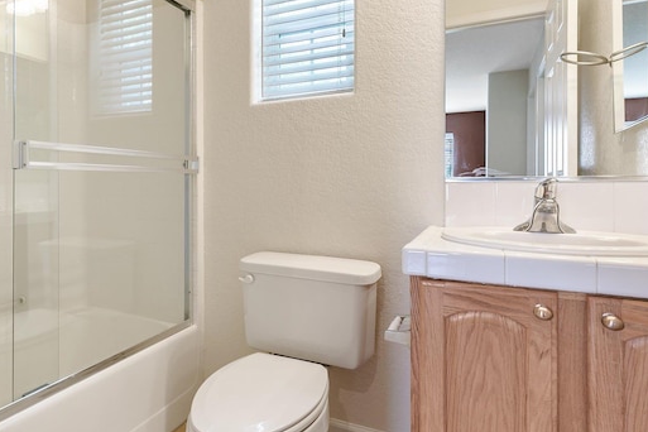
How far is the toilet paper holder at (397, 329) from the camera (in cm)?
125.1
